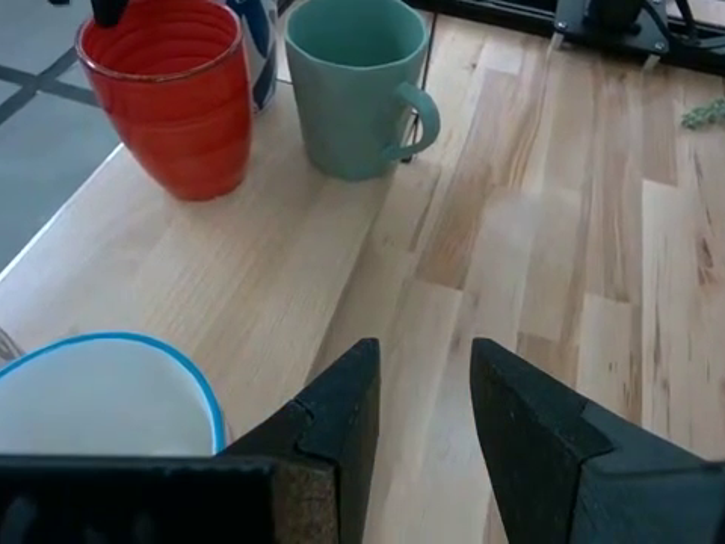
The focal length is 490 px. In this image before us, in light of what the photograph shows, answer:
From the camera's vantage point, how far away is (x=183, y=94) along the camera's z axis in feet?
0.85

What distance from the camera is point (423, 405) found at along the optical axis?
30.9 cm

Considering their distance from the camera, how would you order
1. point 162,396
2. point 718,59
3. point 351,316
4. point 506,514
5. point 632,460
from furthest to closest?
point 718,59
point 351,316
point 162,396
point 506,514
point 632,460

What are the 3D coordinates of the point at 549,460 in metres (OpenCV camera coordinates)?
(0.026, 0.026, 0.066)

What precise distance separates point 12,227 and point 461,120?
1.45 meters

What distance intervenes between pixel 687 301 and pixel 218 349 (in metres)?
0.34

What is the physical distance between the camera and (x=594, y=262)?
377mm

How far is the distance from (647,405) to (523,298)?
0.352ft

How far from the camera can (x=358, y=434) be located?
0.234ft

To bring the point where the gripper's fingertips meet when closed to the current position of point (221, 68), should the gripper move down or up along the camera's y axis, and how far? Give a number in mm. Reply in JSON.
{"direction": "up", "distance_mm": 127}

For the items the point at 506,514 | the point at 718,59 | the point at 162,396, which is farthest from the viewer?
the point at 718,59

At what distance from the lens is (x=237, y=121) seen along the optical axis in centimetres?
29.8

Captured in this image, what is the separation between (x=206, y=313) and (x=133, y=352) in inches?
4.97

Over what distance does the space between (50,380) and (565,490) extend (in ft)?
0.53

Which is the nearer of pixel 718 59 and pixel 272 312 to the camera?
pixel 272 312

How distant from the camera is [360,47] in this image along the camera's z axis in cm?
34.1

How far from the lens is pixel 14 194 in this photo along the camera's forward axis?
1507 mm

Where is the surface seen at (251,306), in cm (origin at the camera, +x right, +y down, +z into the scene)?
(-6.6, 2.0, 29.6)

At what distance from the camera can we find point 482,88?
1.648 feet

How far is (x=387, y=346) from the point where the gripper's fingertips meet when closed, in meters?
0.23

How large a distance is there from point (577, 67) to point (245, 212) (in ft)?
1.36

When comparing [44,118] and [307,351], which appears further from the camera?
[44,118]

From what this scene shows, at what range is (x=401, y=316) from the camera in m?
0.35

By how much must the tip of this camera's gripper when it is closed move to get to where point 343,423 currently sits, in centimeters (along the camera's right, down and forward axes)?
(-1.8, 0.1, -4.2)

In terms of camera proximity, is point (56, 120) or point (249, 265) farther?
point (56, 120)

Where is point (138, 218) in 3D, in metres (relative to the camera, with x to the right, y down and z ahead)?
(-0.149, -0.036, 0.333)

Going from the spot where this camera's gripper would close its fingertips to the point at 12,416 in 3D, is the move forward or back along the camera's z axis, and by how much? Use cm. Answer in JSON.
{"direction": "forward", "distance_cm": 4.7}
